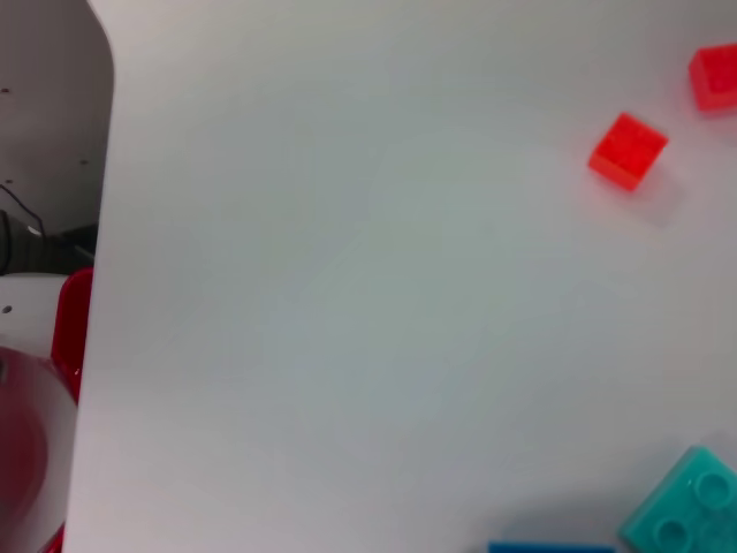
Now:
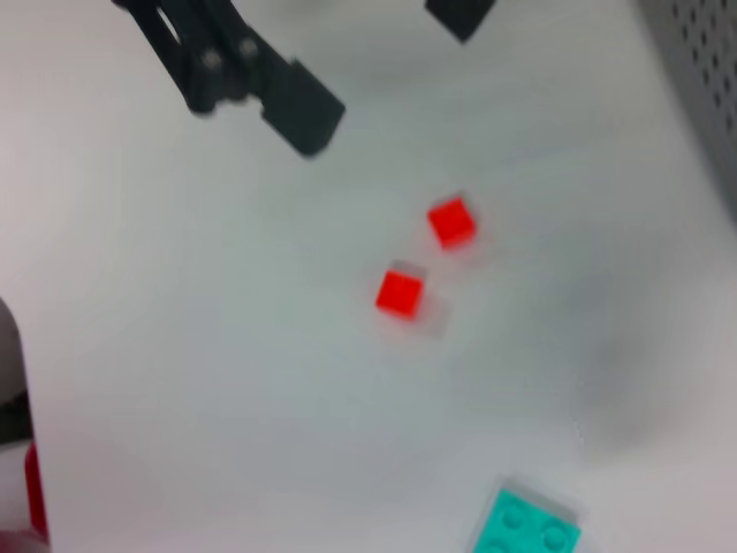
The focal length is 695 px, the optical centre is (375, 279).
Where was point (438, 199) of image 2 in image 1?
[706, 48]
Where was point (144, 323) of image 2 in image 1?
[276, 104]
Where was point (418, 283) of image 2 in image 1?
[658, 144]
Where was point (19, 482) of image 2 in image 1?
[49, 311]
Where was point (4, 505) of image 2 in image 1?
[27, 330]
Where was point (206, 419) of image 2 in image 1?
[325, 243]
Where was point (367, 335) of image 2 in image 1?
[563, 197]
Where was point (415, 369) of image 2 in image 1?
[618, 257]
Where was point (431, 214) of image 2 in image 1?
[702, 56]
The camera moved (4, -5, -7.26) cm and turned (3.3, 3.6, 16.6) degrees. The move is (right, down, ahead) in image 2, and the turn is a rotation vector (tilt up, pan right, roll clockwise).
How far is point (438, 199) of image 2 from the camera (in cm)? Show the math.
Same point in image 1: (706, 48)
Lens distortion: small
Corrected for the turn = (706, 48) rotated by (-3.3, -3.6, -16.6) degrees = (579, 22)
Disparity in y = 22 - 199 = -177 px
Pixels from centre = 22 - 279 = -257 px
Depth = (focal length × move down - pixels from centre × move ahead) / disparity = (695 × (-5) - (-257) × (-7.26)) / (-177) = (-3475 - 1865.82) / (-177) = -5340.82 / (-177) = 30.2 cm
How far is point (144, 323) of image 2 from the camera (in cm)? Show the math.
Same point in image 1: (276, 104)
Lens distortion: small
Corrected for the turn = (276, 104) rotated by (-3.3, -3.6, -16.6) degrees = (193, 185)
Disparity in y = 185 - 323 = -138 px
Pixels from centre = 185 - 279 = -94 px
Depth = (focal length × move down - pixels from centre × move ahead) / disparity = (695 × (-5) - (-94) × (-7.26)) / (-138) = (-3475 - 682.44) / (-138) = -4157.44 / (-138) = 30.1 cm
